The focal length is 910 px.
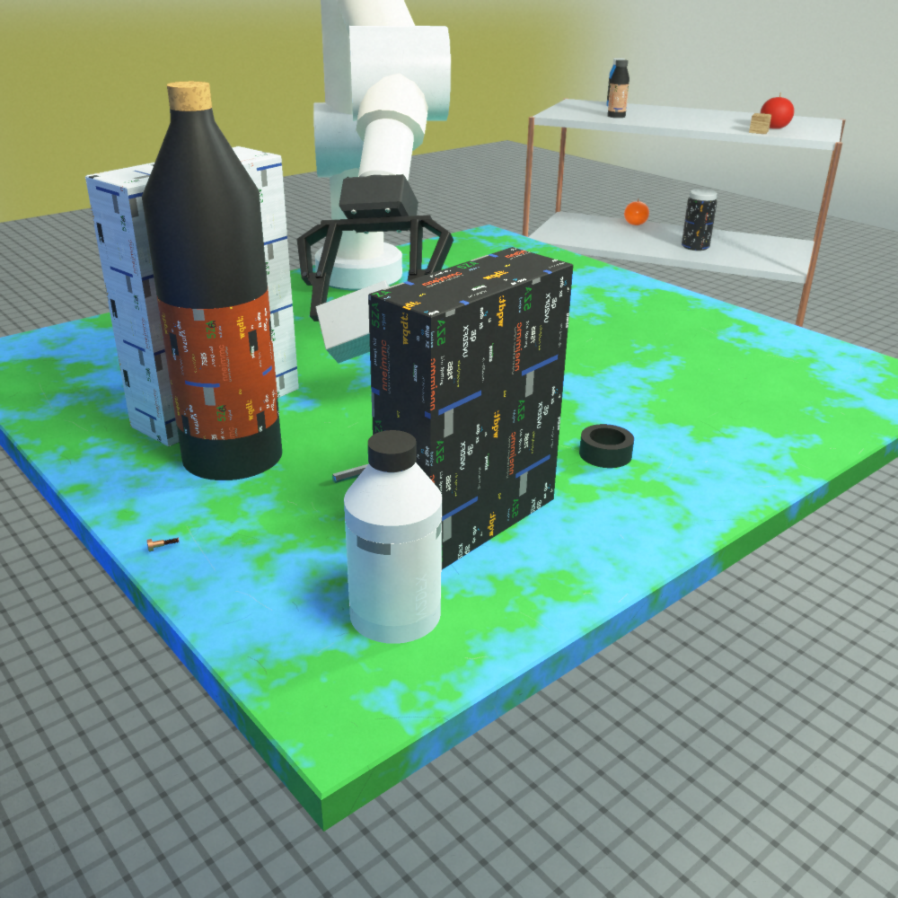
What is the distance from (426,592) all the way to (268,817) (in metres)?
1.175

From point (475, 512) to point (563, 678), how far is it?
1308 millimetres

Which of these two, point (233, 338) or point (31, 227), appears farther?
point (31, 227)

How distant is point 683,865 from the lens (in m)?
1.515

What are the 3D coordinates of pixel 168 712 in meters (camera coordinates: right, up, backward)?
(-0.555, -0.521, -1.795)

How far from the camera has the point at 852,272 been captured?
4212 mm

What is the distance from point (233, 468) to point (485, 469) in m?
0.235

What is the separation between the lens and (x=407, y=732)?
53.5cm

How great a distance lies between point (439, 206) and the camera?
5117mm

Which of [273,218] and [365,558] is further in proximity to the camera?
[273,218]

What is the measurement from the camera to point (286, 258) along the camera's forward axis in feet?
2.823

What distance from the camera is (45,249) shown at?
4354 mm

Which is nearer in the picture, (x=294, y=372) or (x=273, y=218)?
(x=273, y=218)

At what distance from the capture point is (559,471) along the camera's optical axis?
2.611 feet

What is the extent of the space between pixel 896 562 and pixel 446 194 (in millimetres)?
3756

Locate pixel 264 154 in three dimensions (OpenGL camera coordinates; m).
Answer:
(-0.167, 0.267, -0.821)

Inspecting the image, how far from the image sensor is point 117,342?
0.811 meters
